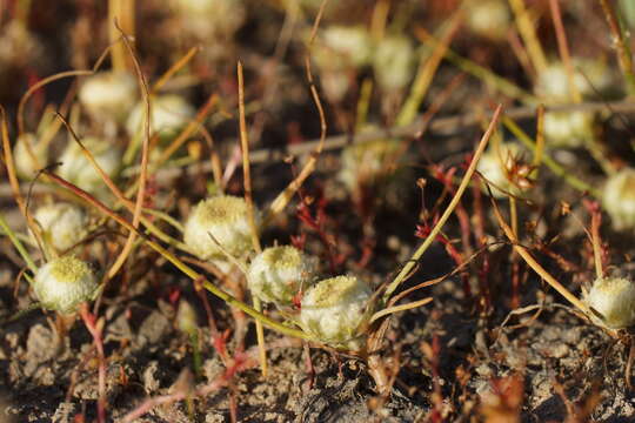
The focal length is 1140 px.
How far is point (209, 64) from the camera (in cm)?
18.5
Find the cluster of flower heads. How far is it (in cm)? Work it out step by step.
Location: (279, 273)
Edges: (192, 212), (361, 327)
Apparent size = sqrt((361 - 192)^2 + (327 - 212)^2) = 204 px
Actual size: about 2.2 cm
Depth = focal length * actual size / apparent size = 1140 * 2.2 / 204 = 12.3 cm
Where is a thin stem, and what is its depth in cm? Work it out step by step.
Location: (447, 210)
Edges: (386, 302), (501, 107)
Apparent size = sqrt((501 - 386)^2 + (302 - 107)^2) = 226 px
Actual size: about 2.4 cm
Depth = focal length * actual size / apparent size = 1140 * 2.4 / 226 = 12.1 cm
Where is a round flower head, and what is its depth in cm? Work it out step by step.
Location: (582, 80)
Edges: (536, 86), (610, 75)
Apparent size = sqrt((610 - 536)^2 + (86 - 75)^2) = 75 px
Actual size: about 1.1 cm
Depth = focal length * actual size / apparent size = 1140 * 1.1 / 75 = 16.7 cm
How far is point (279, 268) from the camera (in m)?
0.122
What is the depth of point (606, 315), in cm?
12.0
